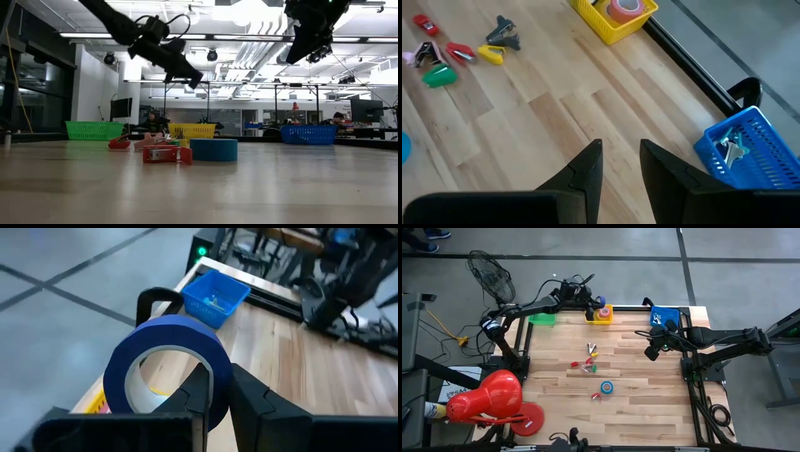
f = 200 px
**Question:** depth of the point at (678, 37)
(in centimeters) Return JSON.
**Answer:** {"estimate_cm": 164.8}

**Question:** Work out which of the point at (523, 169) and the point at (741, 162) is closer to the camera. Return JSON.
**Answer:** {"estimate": "point at (523, 169)"}

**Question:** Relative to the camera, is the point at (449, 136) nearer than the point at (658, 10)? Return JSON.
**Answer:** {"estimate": true}

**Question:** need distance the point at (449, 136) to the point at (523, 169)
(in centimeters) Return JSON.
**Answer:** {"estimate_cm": 11.5}

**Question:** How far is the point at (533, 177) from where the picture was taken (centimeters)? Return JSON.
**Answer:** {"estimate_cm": 27.6}

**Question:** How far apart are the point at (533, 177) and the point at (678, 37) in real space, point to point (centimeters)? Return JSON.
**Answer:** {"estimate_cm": 169.7}

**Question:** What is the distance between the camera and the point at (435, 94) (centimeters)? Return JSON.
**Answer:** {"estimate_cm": 29.7}

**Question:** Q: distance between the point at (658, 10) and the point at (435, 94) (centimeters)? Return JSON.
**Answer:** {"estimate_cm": 181.8}

